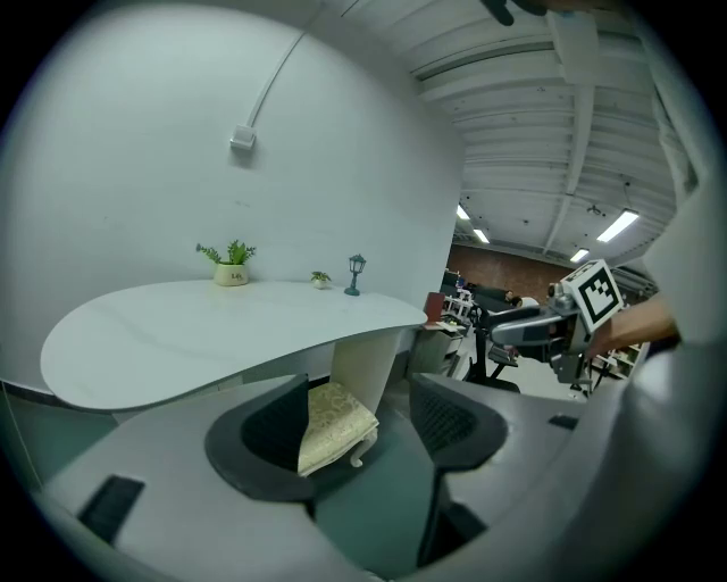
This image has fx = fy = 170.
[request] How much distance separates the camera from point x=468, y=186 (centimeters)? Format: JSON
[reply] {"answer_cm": 256.6}
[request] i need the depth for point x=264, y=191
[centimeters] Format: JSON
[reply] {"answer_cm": 61.6}
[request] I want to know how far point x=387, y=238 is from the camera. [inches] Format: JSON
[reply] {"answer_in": 45.7}
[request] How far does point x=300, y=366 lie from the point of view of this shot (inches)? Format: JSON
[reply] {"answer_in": 40.5}
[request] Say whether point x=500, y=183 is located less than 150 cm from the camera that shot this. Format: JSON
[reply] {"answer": false}
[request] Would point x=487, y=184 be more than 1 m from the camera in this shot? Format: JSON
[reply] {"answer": true}
